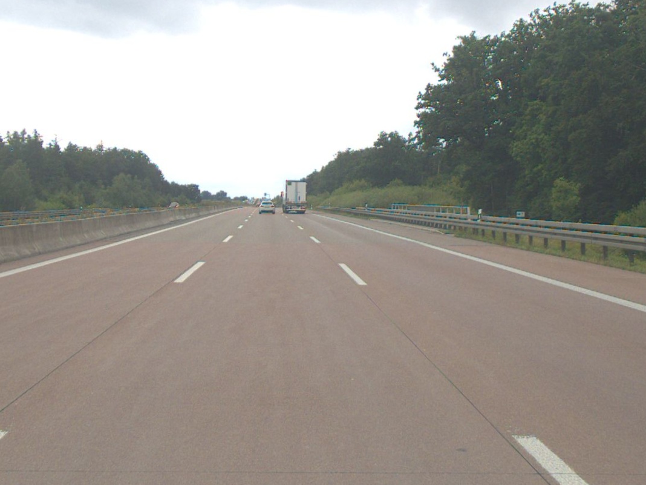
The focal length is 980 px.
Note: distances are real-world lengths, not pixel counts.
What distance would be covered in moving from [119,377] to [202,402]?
1339mm

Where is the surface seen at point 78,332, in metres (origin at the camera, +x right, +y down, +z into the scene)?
(-2.82, 0.99, 11.25)

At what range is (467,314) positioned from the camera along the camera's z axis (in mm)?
13683

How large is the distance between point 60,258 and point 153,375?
17.0 meters

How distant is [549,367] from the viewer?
30.5 feet

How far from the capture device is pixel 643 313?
1404 centimetres

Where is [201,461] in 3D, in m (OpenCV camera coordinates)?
(-0.72, 1.24, 5.83)

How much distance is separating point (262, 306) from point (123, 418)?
7.49 meters

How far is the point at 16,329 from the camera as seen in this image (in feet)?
37.8

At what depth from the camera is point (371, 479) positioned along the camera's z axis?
557 centimetres

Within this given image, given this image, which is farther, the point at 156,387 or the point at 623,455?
the point at 156,387

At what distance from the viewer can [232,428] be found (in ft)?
21.9

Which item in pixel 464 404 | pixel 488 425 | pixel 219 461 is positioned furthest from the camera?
pixel 464 404

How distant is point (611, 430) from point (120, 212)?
138ft

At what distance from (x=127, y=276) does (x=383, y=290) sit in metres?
5.39

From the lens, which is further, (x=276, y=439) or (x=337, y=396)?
(x=337, y=396)

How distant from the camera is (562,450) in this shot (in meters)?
6.21

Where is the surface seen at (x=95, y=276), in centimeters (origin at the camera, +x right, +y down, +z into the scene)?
(-453, 65, 1938)

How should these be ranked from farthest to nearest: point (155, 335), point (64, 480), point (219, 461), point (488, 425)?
point (155, 335) > point (488, 425) > point (219, 461) > point (64, 480)

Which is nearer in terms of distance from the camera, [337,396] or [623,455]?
[623,455]

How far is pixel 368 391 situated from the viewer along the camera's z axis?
808cm

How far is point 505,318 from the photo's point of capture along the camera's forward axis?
13294mm

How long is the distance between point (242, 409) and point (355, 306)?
7.46m
